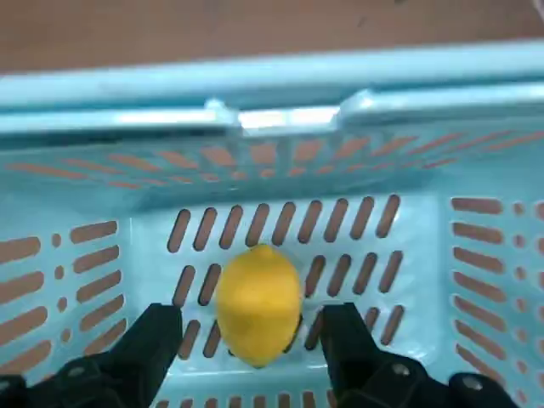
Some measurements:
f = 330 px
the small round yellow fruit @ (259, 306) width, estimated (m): 0.062
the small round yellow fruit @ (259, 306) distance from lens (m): 0.222
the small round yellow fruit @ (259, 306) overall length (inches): 3.5
